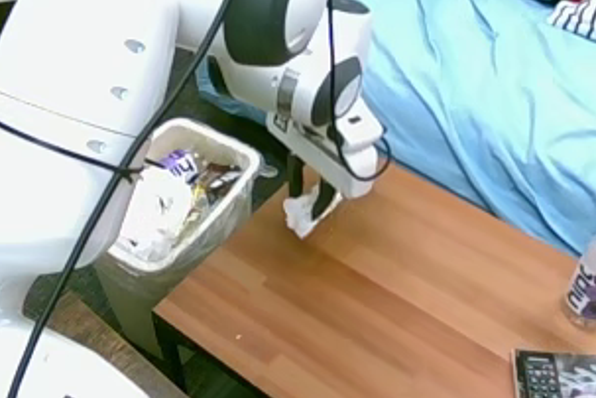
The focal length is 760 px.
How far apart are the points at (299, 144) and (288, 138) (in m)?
0.027
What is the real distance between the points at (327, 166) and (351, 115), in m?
0.088
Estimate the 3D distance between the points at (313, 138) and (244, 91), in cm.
18.0
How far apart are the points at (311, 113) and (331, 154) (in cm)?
16.1
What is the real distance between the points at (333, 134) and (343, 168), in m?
0.055
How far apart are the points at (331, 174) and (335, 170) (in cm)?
1.2
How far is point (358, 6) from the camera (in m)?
0.946
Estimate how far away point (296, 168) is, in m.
1.146
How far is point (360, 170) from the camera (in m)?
1.022
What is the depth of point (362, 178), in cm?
103.2
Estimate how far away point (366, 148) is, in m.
1.023
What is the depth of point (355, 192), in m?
1.038
